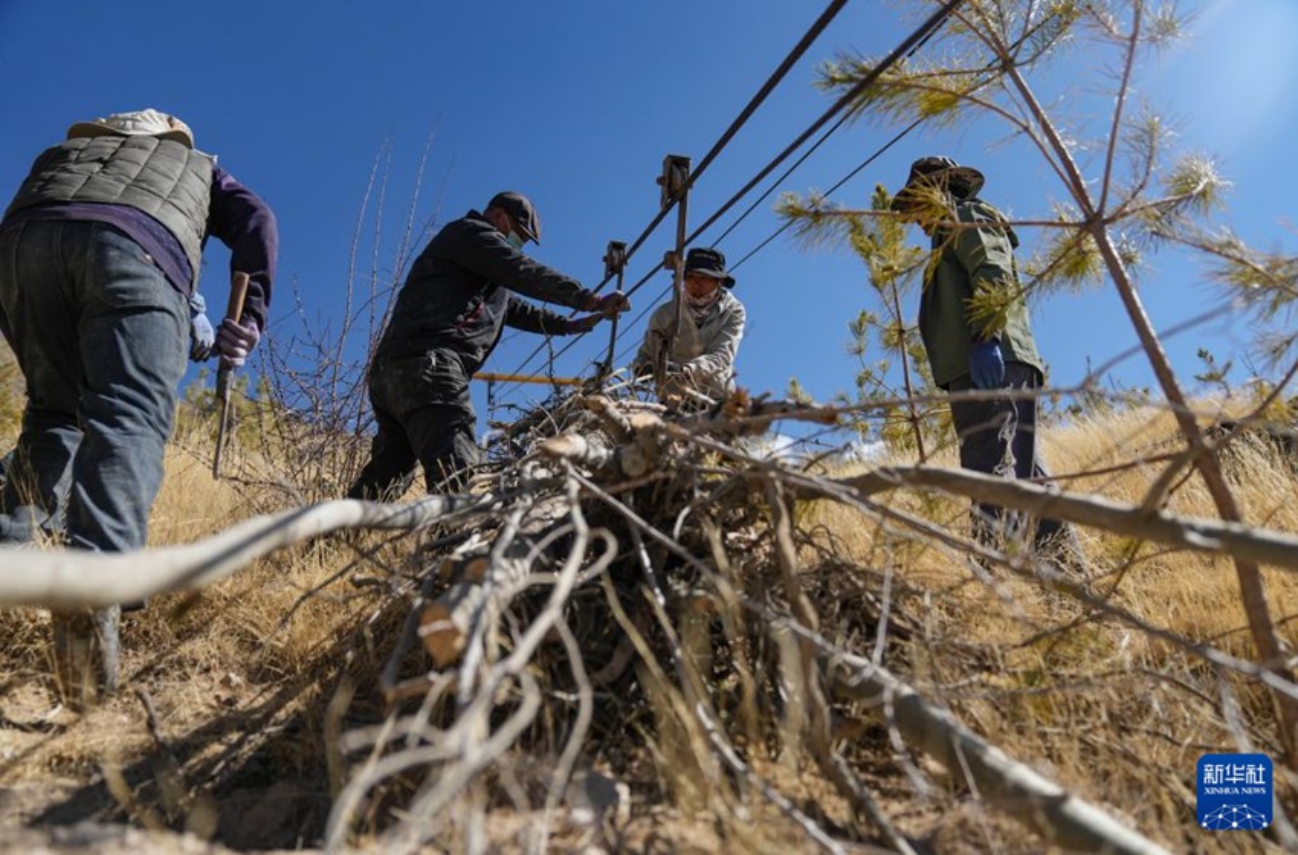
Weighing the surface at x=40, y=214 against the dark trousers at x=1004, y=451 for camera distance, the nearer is the surface at x=40, y=214.
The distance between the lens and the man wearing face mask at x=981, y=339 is 3.41 metres.
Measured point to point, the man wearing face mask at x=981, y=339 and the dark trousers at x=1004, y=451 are 0.45 metres apart.
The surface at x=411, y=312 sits 3.77 metres from the camera.
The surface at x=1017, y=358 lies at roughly 3.47 metres from the camera.
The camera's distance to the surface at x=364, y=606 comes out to 2.46 metres.
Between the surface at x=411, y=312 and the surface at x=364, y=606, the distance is 1.68 metres.
